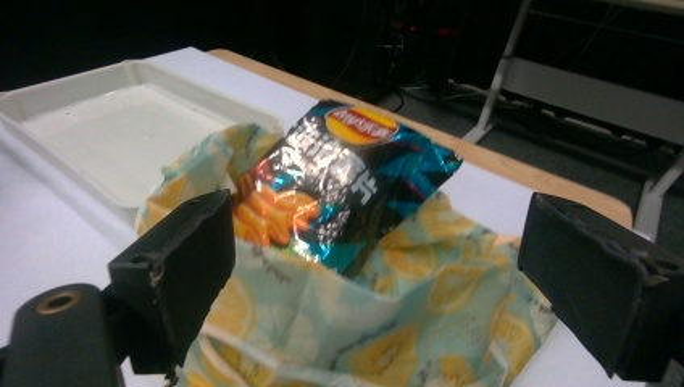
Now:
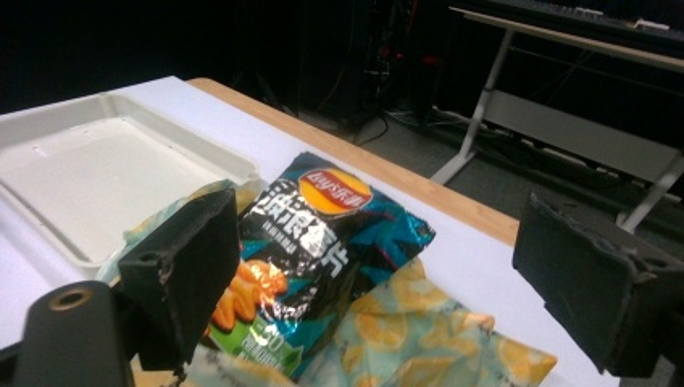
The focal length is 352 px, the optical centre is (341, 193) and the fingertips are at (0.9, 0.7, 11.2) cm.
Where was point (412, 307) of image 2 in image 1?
[440, 234]
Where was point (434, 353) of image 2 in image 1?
[466, 263]
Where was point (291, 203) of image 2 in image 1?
[319, 137]
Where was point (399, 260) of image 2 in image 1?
[426, 189]
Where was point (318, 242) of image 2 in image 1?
[347, 171]
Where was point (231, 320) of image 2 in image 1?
[266, 244]
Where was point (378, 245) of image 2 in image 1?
[405, 178]
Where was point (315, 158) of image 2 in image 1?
[339, 102]
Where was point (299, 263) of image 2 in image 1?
[329, 191]
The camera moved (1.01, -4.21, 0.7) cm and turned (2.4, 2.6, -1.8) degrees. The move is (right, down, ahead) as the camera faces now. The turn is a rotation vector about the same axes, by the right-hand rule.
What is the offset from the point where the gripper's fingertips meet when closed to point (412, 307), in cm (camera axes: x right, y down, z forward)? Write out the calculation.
Match in image 1: (440, 234)
Lens distortion: small
Without the rotation = (440, 234) rotated by (-2.4, -2.6, 1.8) degrees = (422, 251)
Shift in y = 251 − 307 = -56 px
Pixels from centre = 251 − 193 = 58 px
Depth = (focal length × move down − pixels from centre × move ahead) / shift = (352 × (-4.21) − 58 × 0.7) / (-56) = (-1481.92 − 40.6) / (-56) = -1522.52 / (-56) = 27.2 cm
Right of the camera = (x − centre x) × depth / focal length = (412 − 341) × 27.2 / 352 = 5.5 cm
Down from the camera = (y − centre y) × depth / focal length = (307 − 193) × 27.2 / 352 = 8.8 cm
From the fingertips = (right, down, depth) − fingertips = (5.5, 8.8, 27.2) − (0.9, 0.7, 11.2) = (4.6, 8.1, 16.0) cm
Is that point where the fingertips would close? no
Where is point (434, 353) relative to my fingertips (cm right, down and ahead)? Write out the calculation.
Match in image 1: (466, 263)
Lens distortion: small
Without the rotation = (466, 263) rotated by (-2.4, -2.6, 1.8) degrees = (447, 281)
Shift in y = 281 − 353 = -72 px
Pixels from centre = 281 − 193 = 88 px
Depth = (focal length × move down − pixels from centre × move ahead) / shift = (352 × (-4.21) − 88 × 0.7) / (-72) = (-1481.92 − 61.6) / (-72) = -1543.52 / (-72) = 21.4 cm
Right of the camera ≈ 5.7 cm
Down from the camera ≈ 9.9 cm
From the fingertips = (right, down, depth) − fingertips = (5.7, 9.9, 21.4) − (0.9, 0.7, 11.2) = (4.8, 9.2, 10.2) cm
Is that point where the fingertips would close? no
